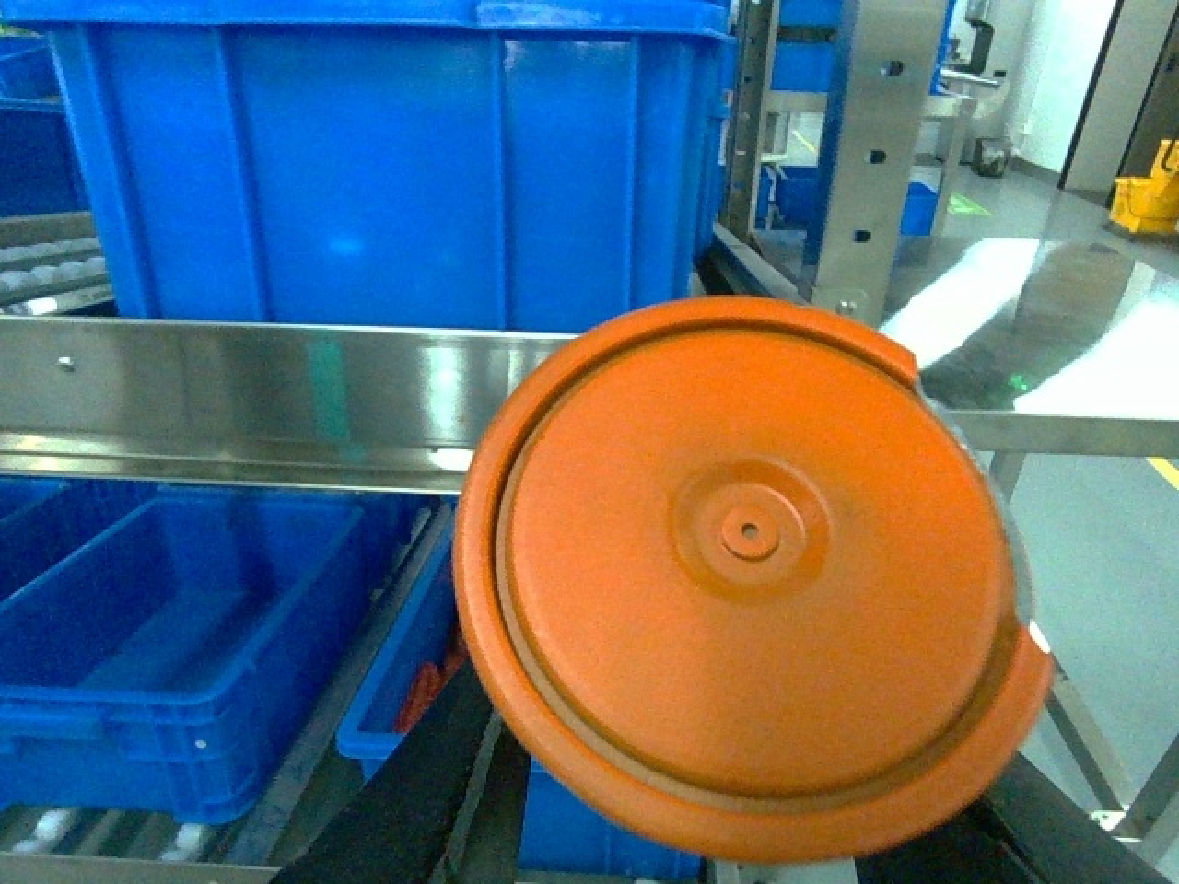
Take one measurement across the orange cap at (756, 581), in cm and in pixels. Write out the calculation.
Actual size ≈ 4.7 cm
Edges: (481, 675), (992, 501)
Apparent size = √((992 − 481)² + (675 − 501)²) = 540 px
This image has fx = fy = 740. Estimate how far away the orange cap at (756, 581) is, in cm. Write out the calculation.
Distance = focal length × actual size ÷ apparent size = 740 × 4.7 ÷ 540 = 6.4 cm
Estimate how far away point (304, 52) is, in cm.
34.6
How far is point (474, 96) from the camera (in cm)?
35.0
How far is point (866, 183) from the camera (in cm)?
47.8
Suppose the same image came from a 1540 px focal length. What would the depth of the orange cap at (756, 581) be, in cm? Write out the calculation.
Distance = focal length × actual size ÷ apparent size = 1540 × 4.7 ÷ 540 = 13.4 cm
